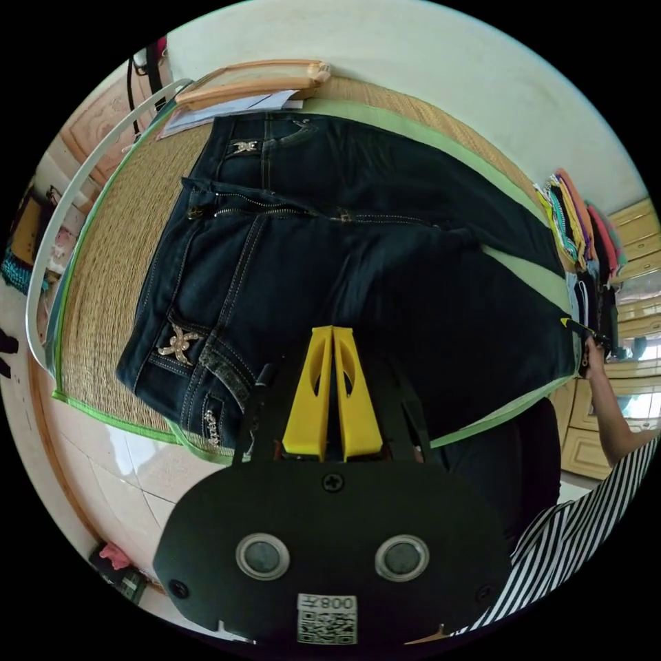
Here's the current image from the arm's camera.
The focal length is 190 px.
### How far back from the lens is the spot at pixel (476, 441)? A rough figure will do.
25 centimeters

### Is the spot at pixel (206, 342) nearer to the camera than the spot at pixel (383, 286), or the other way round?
the spot at pixel (206, 342)

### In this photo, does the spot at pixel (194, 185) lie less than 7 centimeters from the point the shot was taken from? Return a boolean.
false

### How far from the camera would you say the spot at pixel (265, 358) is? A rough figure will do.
18 centimeters

